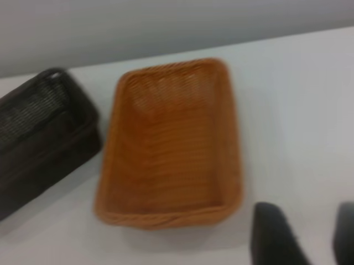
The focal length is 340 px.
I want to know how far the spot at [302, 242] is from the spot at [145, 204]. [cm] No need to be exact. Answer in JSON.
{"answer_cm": 21}
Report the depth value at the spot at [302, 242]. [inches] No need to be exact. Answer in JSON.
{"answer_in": 16}
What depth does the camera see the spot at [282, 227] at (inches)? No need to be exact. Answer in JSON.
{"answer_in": 4}
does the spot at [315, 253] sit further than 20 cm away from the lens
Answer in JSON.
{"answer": true}
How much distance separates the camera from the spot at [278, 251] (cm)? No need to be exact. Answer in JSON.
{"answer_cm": 9}
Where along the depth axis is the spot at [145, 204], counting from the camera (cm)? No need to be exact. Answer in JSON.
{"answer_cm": 48}
